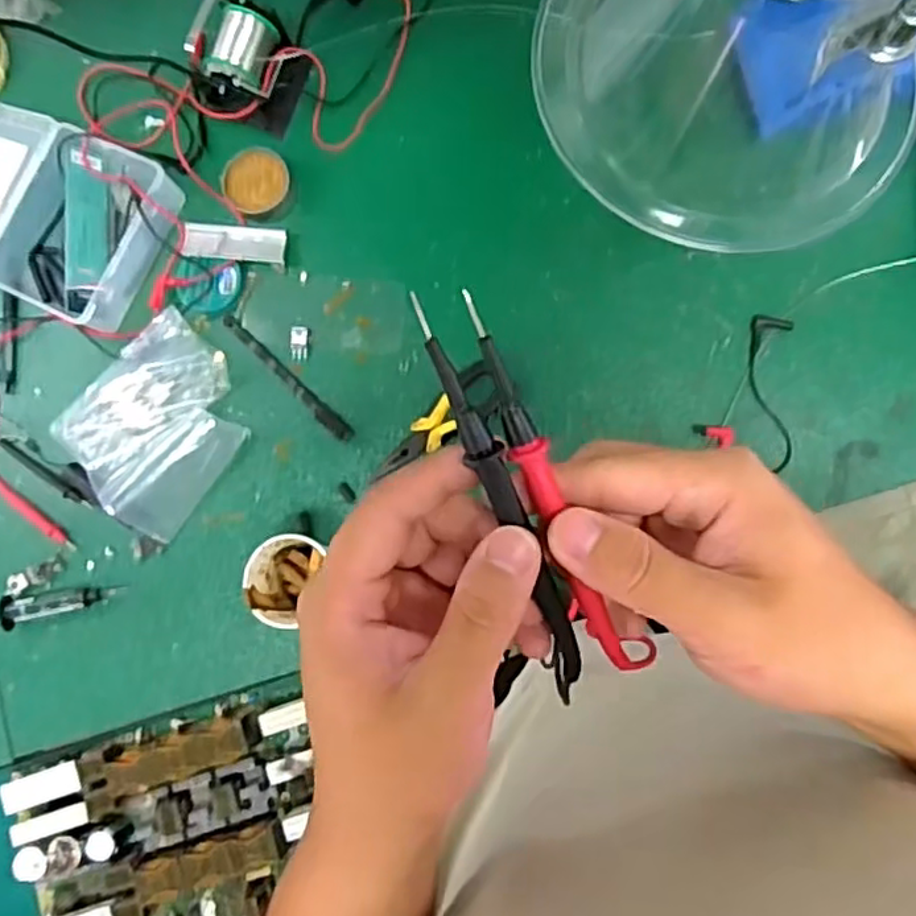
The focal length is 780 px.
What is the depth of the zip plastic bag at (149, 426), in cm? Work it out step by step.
Edge pixels: (227, 363), (95, 501)
Real span ~ 17.8 cm
Span in the image = sqrt((227 - 95)**2 + (501 - 363)**2) = 191 px
Distance from the camera = focal length * real span / span in the image = 780 * 17.8 / 191 = 72.7 cm
